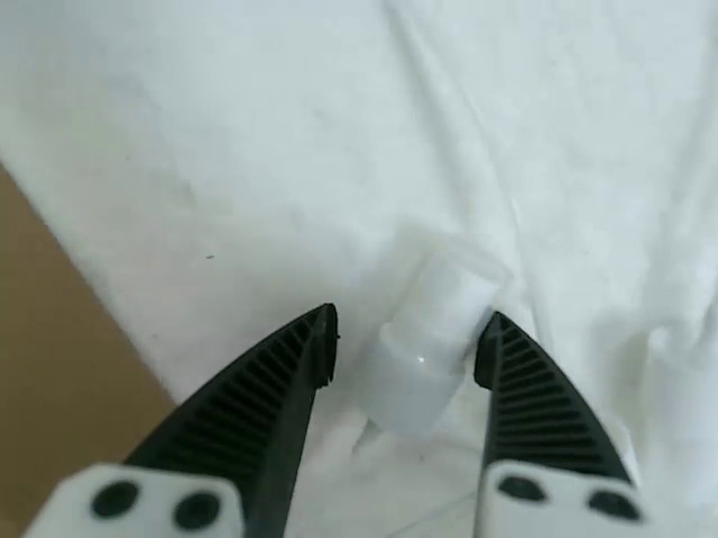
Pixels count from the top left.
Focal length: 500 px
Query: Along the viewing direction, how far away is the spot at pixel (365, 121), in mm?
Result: 134 millimeters.
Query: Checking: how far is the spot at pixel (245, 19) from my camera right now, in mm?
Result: Around 129 millimeters.
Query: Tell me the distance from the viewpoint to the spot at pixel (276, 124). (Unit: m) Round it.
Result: Looks like 0.14 meters.
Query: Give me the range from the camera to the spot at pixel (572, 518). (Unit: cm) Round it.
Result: I'd say 7 centimeters.
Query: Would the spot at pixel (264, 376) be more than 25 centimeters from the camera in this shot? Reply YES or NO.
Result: NO.
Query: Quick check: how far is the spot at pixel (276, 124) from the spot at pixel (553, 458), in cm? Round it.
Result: They're about 10 centimeters apart.
